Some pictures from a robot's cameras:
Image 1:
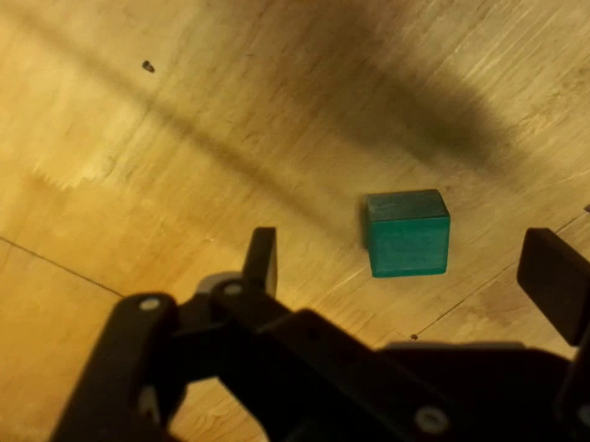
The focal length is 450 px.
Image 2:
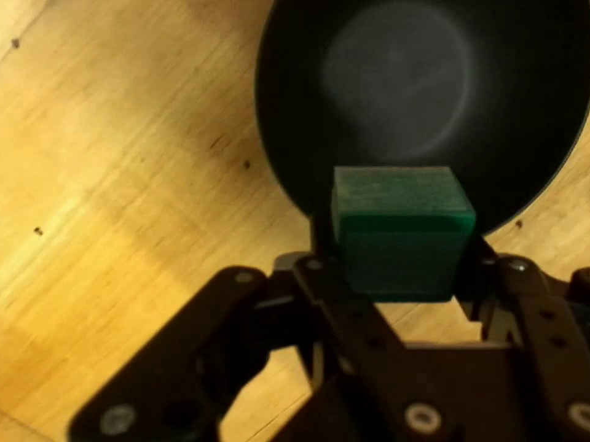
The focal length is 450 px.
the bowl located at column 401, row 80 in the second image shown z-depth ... 301 millimeters
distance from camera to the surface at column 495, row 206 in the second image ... 289 millimeters
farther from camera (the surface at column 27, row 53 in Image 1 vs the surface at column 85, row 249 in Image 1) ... the surface at column 85, row 249 in Image 1
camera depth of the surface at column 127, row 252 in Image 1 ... 296 millimeters
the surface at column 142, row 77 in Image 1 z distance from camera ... 239 millimeters
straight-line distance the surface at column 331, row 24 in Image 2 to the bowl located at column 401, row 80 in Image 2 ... 59 millimeters
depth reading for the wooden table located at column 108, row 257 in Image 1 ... 299 millimeters
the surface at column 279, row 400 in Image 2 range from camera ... 373 millimeters
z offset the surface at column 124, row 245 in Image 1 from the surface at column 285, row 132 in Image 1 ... 46 millimeters
